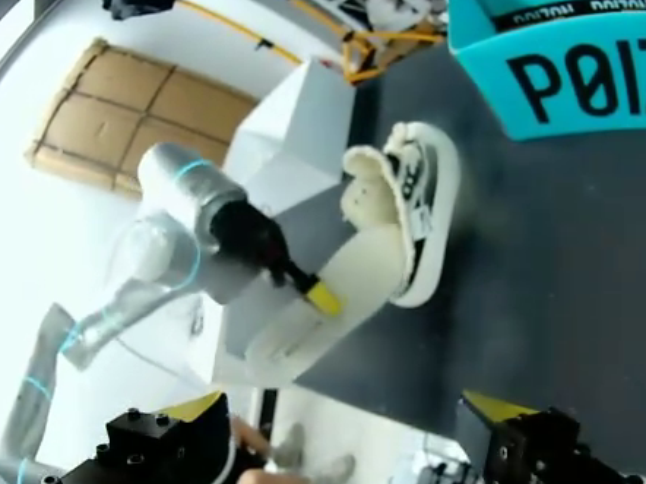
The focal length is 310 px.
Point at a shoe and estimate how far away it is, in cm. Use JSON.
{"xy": [407, 183], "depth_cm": 33.0}
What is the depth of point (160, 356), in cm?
141.4
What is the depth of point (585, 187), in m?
0.241
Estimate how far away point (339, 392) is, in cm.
44.4
